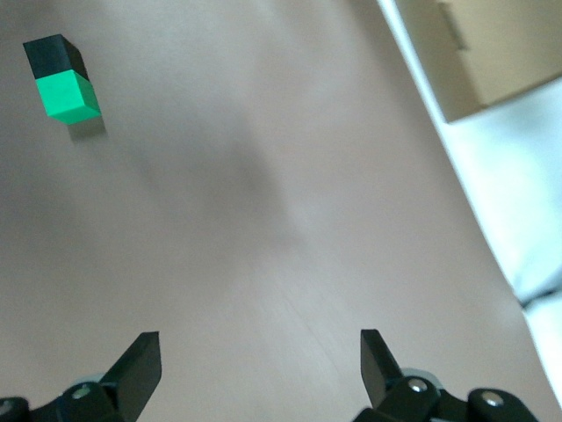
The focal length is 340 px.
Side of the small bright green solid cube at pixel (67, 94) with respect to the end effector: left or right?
left
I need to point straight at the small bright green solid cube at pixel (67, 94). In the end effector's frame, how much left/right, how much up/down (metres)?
0.183 metres to the left, then 0.149 metres up
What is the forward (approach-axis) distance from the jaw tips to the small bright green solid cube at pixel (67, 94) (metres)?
~0.160 metres
